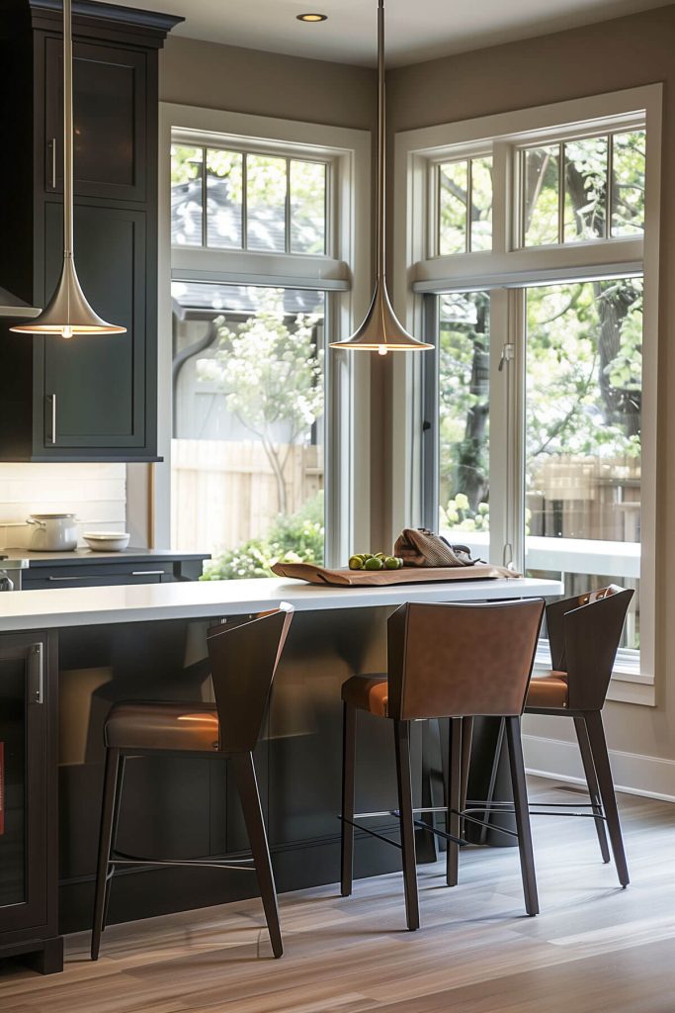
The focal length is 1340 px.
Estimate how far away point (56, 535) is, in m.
5.559
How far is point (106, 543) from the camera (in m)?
5.605
